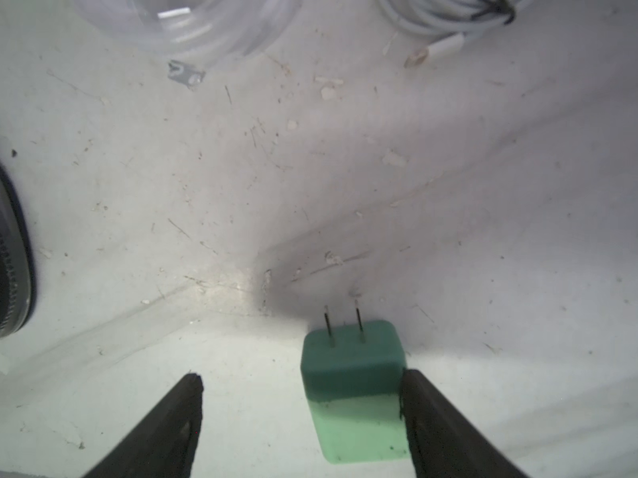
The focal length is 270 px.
How far away from the viewer does the mint-green charger located at x=356, y=385 sit? No need to be exact. Reply in plain English.
Answer:
The z-distance from the camera to the mint-green charger located at x=356, y=385 is 10 cm.
How far away from the viewer does pixel x=78, y=100 sit? No need to be exact. Reply in plain English.
Answer:
The z-distance from the camera to pixel x=78, y=100 is 11 cm.
How far away from the viewer does pixel x=584, y=144 sit? No need to be exact. Reply in plain English.
Answer:
The z-distance from the camera to pixel x=584, y=144 is 11 cm.
How far away from the viewer does pixel x=275, y=241 sit? No need to be exact. Reply in plain English.
Answer:
The z-distance from the camera to pixel x=275, y=241 is 12 cm.
